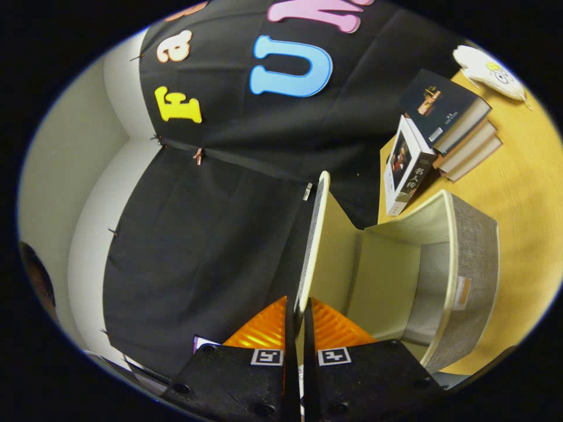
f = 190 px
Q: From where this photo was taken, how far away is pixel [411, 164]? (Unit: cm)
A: 32.8 centimeters
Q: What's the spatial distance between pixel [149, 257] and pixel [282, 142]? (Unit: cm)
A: 99.4 centimeters
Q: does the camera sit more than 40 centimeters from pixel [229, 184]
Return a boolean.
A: true
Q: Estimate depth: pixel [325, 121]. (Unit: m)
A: 0.726 meters
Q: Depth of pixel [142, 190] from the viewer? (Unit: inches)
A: 39.1 inches
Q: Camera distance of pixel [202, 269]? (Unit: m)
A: 0.864 meters
